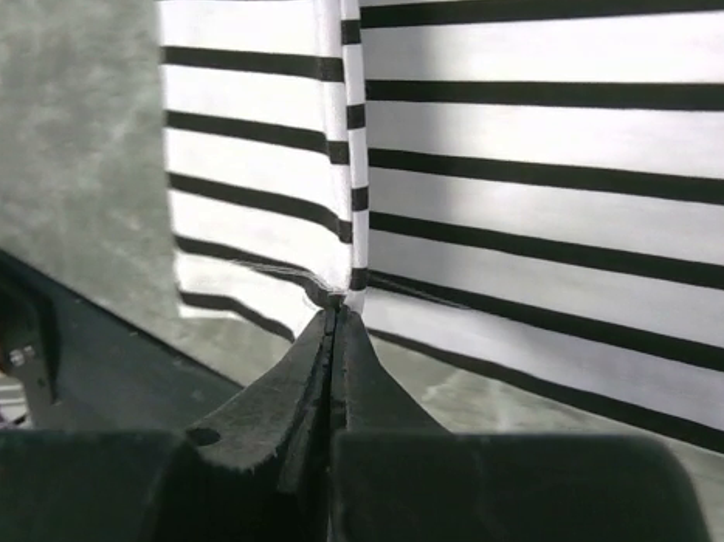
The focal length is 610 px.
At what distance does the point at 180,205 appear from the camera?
234 millimetres

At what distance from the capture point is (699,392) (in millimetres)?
141

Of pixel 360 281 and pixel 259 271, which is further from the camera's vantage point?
pixel 259 271

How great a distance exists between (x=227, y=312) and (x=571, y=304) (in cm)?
13.7

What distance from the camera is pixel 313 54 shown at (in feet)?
0.561

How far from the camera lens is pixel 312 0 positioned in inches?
6.50

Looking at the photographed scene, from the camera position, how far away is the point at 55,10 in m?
0.242

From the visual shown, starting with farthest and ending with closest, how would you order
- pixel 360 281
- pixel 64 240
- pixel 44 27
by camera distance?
1. pixel 64 240
2. pixel 44 27
3. pixel 360 281

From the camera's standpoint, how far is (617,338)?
0.148m

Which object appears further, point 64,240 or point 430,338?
point 64,240

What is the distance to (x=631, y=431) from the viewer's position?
0.506 ft

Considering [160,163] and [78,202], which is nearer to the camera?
[160,163]

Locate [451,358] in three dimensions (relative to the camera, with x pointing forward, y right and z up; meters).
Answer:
(0.181, 0.027, -0.026)

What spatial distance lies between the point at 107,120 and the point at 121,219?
43 millimetres

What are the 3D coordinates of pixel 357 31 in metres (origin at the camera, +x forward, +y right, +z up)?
(0.159, -0.001, 0.063)

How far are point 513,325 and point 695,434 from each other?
4.9 centimetres

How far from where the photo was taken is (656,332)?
14.2 centimetres

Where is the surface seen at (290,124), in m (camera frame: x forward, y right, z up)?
(0.186, -0.022, 0.045)

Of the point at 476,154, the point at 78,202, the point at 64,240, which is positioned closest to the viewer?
the point at 476,154

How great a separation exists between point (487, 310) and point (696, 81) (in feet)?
0.248

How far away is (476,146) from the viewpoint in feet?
0.501

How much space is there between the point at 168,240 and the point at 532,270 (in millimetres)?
154
